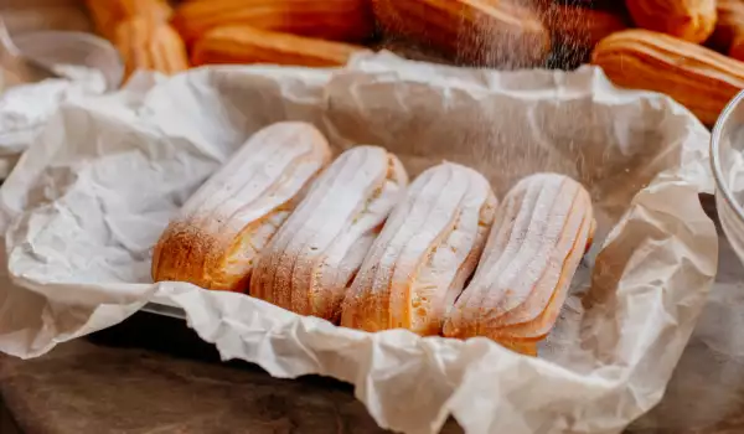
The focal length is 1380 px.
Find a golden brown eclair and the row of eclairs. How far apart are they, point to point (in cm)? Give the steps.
Golden brown eclair: pixel (526, 263), depth ≈ 69.9 cm
Row of eclairs: pixel (380, 241), depth ≈ 72.5 cm
Gap across the image ≈ 7.5 cm
Depth gap = 72.5 − 69.9 = 2.6 cm
Straight-line distance = √(gap across the image² + depth gap²) = √(7.5² + 2.6²) = 7.9 cm
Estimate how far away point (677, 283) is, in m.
0.673
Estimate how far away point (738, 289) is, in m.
0.722
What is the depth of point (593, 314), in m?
0.708
